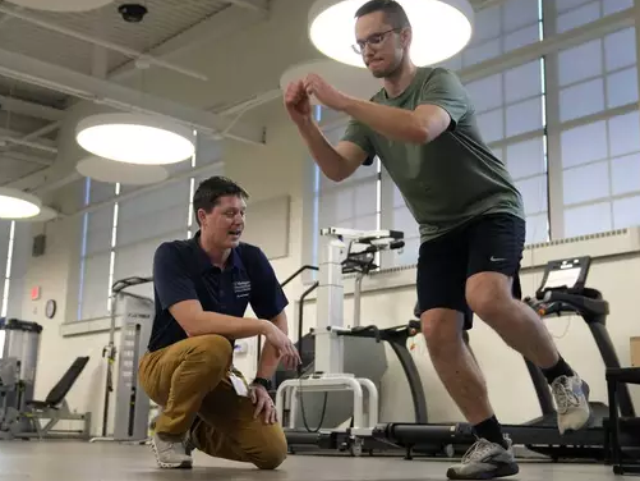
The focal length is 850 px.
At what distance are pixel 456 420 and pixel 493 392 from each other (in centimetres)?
40

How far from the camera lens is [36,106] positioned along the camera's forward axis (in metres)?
11.9

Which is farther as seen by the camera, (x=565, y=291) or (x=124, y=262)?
(x=124, y=262)

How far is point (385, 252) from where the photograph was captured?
7.54m

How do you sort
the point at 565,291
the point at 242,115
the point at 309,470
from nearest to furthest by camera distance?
the point at 309,470 < the point at 565,291 < the point at 242,115

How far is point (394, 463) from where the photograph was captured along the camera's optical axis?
374 cm

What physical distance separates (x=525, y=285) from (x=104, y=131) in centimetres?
339

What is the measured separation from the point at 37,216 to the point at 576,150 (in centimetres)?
672

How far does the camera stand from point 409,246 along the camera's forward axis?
7.31 meters

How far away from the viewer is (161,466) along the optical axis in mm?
2696

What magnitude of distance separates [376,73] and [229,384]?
1.11 meters

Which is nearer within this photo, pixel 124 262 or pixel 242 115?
pixel 242 115

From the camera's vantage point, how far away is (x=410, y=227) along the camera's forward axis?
7397mm

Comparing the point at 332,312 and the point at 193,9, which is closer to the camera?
the point at 332,312

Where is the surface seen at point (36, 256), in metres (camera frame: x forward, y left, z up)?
(12.90, 4.30, -0.24)

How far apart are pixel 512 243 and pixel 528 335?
26 cm

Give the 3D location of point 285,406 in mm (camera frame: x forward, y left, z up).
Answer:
(6465, 263, -1263)

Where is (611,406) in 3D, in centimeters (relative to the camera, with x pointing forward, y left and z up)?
(276, -95, -54)

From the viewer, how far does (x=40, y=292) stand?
41.5 ft

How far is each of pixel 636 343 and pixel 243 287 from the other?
224cm

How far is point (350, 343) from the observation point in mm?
6667

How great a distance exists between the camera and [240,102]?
29.2 ft

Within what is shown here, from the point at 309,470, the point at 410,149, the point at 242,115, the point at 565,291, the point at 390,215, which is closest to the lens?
the point at 410,149
